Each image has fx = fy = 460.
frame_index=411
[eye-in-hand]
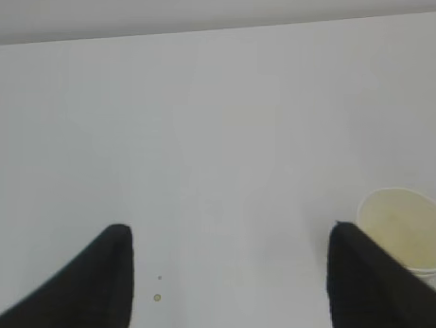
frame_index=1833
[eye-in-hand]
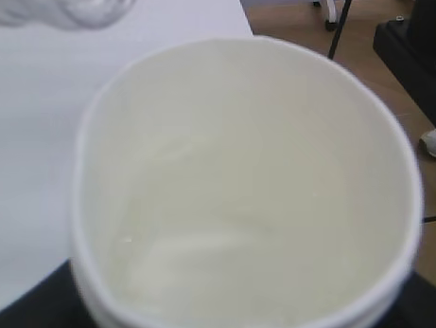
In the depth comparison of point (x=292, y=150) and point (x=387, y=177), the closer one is point (x=387, y=177).
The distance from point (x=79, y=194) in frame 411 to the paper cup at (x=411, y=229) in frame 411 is 31 cm.
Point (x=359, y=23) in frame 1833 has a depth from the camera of 207 cm.
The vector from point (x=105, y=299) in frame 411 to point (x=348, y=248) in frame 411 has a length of 5 cm.
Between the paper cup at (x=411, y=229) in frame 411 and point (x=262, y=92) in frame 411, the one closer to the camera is the paper cup at (x=411, y=229) in frame 411.
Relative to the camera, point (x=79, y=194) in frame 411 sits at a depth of 46 cm.
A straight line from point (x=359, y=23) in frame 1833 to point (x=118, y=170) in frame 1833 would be 217 cm long.
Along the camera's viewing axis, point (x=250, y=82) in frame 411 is 58 cm out.
